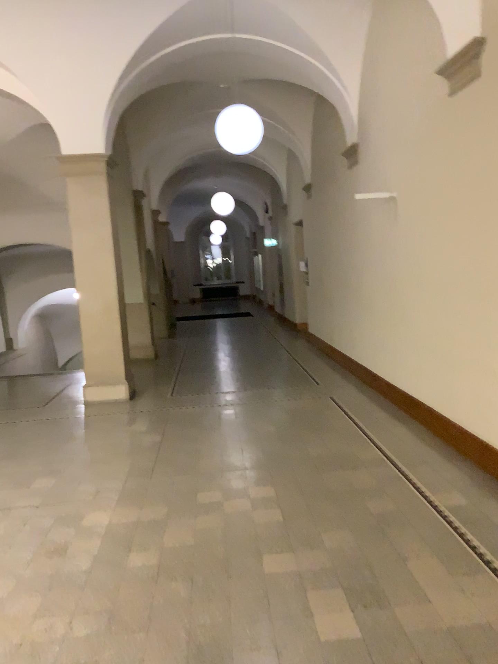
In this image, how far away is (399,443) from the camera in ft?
16.1

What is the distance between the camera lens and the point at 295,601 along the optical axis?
2.80 meters

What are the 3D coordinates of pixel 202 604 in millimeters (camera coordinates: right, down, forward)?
(-233, 1432, 2816)

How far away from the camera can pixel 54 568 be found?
10.6 ft

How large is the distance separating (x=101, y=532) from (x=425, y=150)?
4.04 m

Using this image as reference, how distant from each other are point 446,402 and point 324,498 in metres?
1.64

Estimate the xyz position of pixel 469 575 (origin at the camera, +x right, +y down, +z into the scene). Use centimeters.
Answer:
(118, 134, 294)

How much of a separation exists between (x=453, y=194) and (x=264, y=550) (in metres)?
3.14

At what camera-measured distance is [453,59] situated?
4.11 meters

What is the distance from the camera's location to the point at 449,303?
4.72 meters

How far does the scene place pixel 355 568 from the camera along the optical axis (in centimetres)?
306

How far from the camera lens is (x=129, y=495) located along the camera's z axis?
13.8 feet

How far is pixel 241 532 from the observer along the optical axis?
355 cm

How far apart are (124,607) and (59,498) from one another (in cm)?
161

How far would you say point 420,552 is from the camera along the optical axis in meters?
3.18

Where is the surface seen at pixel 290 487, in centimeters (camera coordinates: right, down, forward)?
(32, 124, 418)
